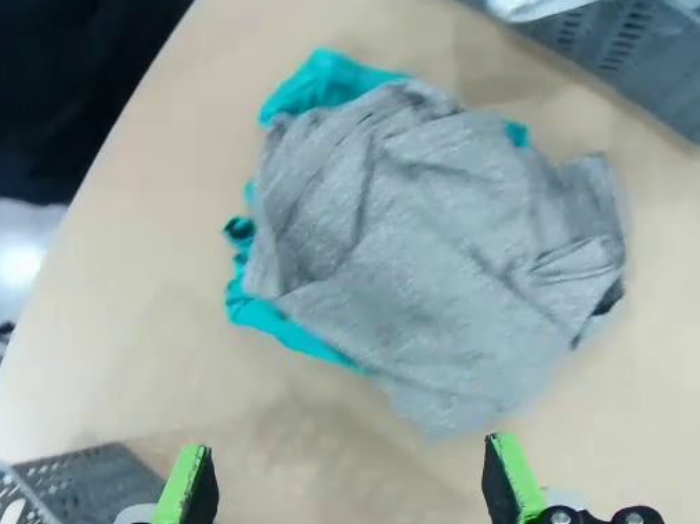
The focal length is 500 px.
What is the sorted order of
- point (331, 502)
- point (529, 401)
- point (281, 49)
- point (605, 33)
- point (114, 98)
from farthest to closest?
point (114, 98) > point (281, 49) > point (331, 502) > point (529, 401) > point (605, 33)

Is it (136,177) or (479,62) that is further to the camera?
(136,177)

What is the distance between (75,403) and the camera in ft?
1.22

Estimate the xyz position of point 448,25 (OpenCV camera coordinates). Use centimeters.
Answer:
(7.2, -16.9, 32.9)

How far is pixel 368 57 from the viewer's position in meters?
0.34

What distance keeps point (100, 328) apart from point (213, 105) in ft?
0.65

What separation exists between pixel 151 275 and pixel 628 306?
34.1 centimetres

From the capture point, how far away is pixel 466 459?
311mm

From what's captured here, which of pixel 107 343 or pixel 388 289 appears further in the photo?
pixel 107 343

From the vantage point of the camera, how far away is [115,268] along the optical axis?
1.212 feet

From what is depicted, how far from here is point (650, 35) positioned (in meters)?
0.22

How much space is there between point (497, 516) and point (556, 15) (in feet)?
0.92

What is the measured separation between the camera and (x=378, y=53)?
337 millimetres

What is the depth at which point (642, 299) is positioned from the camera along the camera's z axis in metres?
0.29

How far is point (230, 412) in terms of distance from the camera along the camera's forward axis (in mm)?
344

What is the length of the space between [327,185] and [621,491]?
0.933 ft

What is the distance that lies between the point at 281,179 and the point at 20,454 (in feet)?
1.24

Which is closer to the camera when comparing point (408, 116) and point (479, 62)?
point (408, 116)

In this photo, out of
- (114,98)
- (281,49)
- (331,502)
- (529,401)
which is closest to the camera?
(529,401)

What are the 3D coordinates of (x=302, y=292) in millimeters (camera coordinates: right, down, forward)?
(-25, 16, 266)

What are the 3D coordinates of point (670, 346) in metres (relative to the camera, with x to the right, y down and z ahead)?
(0.216, 0.056, 0.288)

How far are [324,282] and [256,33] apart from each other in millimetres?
217

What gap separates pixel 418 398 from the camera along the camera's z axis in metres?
0.27
